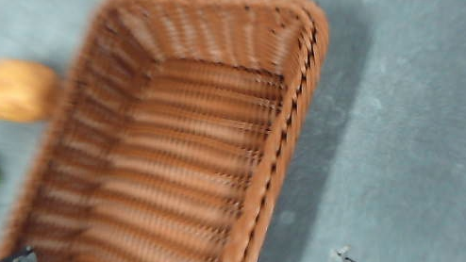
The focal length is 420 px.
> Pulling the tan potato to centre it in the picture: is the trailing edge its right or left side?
Left
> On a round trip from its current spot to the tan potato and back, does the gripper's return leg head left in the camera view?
No
